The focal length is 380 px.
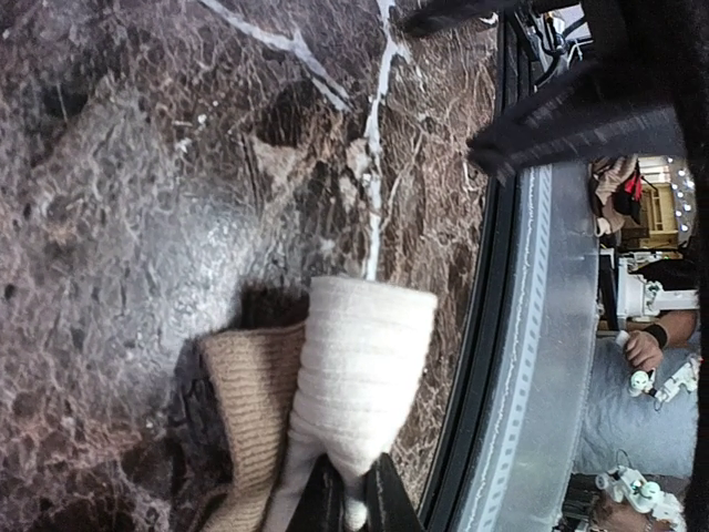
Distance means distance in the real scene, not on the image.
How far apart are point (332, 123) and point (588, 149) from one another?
0.08m

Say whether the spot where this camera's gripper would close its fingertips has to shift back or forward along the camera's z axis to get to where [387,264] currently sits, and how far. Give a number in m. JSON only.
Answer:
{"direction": "forward", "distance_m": 0.044}

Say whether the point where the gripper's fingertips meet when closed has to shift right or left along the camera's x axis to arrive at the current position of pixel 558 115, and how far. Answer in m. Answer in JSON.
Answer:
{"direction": "right", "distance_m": 0.049}

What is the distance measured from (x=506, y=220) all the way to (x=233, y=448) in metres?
0.20

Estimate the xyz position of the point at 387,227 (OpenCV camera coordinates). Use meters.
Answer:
(0.015, -0.014, 0.135)

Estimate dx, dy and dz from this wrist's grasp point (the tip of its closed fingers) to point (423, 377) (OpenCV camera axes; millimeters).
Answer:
(31, -6, 62)

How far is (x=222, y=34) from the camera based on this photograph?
0.09m

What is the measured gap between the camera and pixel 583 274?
43.6 centimetres

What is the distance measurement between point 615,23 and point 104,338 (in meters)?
0.17

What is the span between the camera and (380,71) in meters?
0.14

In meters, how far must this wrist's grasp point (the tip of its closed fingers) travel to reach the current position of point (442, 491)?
0.11

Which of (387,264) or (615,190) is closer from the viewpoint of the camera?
(387,264)

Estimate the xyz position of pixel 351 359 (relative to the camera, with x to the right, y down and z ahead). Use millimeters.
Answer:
(1, 20, 82)

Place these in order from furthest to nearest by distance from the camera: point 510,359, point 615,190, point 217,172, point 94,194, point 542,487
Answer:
point 615,190
point 542,487
point 510,359
point 217,172
point 94,194

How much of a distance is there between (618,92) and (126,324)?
14.2 centimetres

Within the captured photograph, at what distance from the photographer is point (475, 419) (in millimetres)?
192

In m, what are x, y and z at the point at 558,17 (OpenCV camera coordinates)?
(0.272, -0.319, 0.359)

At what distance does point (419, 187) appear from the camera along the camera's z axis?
5.95 inches

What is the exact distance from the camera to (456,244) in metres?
0.17

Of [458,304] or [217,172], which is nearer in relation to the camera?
[217,172]

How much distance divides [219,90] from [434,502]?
0.20 meters

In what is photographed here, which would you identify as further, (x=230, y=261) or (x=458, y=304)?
(x=458, y=304)

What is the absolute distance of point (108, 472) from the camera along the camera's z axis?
0.211 feet

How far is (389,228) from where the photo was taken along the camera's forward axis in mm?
136

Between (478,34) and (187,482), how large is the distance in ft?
0.93

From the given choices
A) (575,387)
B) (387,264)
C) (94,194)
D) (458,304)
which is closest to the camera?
(94,194)

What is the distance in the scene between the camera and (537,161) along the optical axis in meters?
0.07
